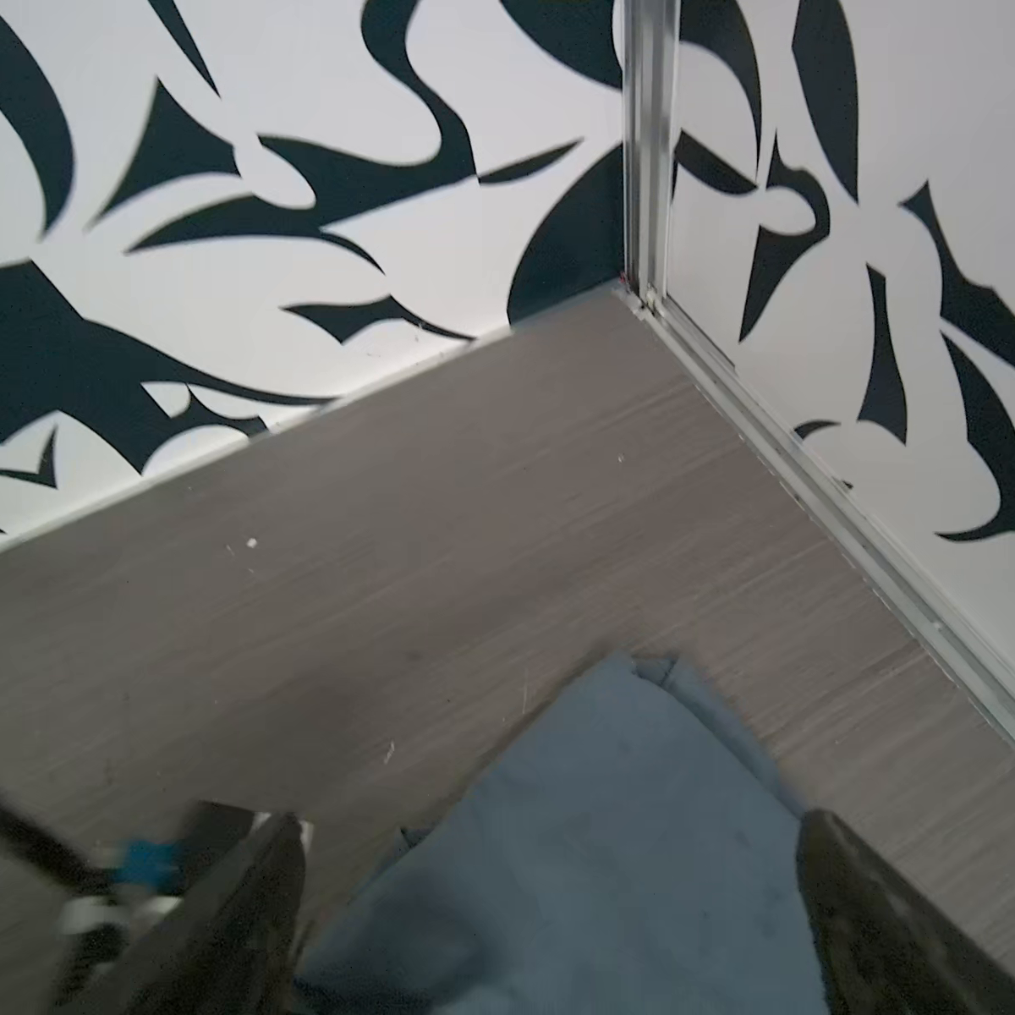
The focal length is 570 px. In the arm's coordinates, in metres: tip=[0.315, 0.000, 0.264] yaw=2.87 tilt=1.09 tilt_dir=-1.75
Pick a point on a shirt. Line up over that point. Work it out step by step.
Shirt: at (613, 834)
Where the gripper would land: (633, 906)
Error right in the image ≈ -0.008 m
Error up in the image ≈ 0.032 m
Image right, in the arm's axes = (cos(yaw), sin(yaw)) = (cos(2.87), sin(2.87)) = (-0.963, 0.268)
Image up, in the arm's axes = (-sin(yaw), cos(yaw)) = (-0.268, -0.963)
Move = error right × image right + error up × image up = -0.008 × (-0.963, 0.268) + 0.032 × (-0.268, -0.963) = (-0.001, -0.033) m
New position = tip + move = (0.315, 0.000) + (-0.001, -0.033) = (0.314, -0.033) m
Distance to move = √((-0.001)² + (-0.033)²) = 0.033 m
Lined up already (within 0.02 m)? 0.033 ≥ 0.02, so no
